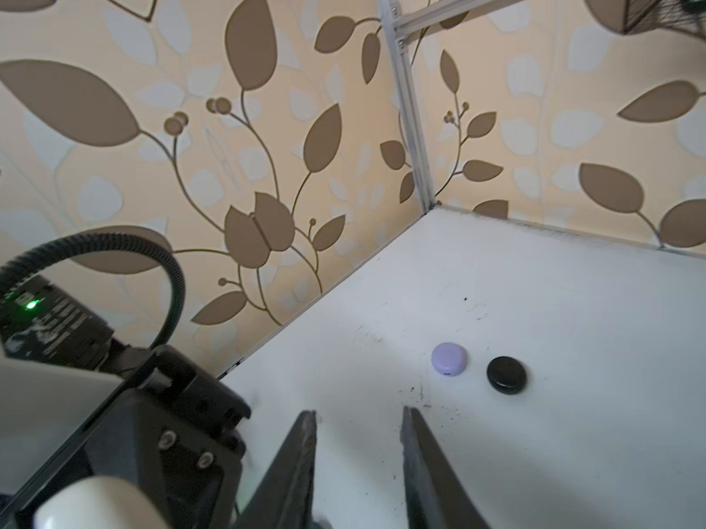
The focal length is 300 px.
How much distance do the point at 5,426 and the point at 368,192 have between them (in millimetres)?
720

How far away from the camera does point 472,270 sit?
596 millimetres

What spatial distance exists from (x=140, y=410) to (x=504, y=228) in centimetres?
70.2

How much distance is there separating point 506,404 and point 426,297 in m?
0.229

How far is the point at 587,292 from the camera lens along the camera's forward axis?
18.50 inches

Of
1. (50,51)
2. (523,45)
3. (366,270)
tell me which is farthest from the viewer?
(366,270)

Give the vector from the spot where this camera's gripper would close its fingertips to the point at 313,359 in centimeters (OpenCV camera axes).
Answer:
(-7.2, 11.6, 45.9)

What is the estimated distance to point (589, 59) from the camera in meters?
0.448

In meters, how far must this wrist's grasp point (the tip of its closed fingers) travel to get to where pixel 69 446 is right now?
0.130

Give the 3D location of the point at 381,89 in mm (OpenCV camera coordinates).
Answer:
(70, -402, 713)

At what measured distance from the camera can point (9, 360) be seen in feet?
0.370

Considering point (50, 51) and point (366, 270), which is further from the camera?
point (366, 270)

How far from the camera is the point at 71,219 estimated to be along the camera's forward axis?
0.462 m

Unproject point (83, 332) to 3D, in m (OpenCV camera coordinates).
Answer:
(-0.167, 0.039, 0.189)

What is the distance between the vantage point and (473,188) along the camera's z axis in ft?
2.457

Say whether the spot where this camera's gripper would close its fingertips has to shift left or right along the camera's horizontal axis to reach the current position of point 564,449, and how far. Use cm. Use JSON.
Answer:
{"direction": "right", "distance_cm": 23.3}

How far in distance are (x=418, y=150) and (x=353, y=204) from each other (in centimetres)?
23.7

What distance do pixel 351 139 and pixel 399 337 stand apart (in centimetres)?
44.7

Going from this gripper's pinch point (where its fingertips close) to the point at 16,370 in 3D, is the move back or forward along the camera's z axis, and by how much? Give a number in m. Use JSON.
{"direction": "forward", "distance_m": 0.018}

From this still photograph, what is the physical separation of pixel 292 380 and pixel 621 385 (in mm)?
469

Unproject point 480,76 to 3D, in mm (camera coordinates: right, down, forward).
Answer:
(260, -360, 590)

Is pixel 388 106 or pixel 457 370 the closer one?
pixel 457 370

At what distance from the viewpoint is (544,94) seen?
0.520 metres

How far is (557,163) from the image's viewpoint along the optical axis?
0.565 meters

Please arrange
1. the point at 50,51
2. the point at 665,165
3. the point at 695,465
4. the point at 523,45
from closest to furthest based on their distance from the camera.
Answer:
the point at 695,465
the point at 50,51
the point at 665,165
the point at 523,45

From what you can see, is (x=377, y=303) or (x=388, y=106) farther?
(x=388, y=106)

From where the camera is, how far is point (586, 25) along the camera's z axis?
0.431 meters
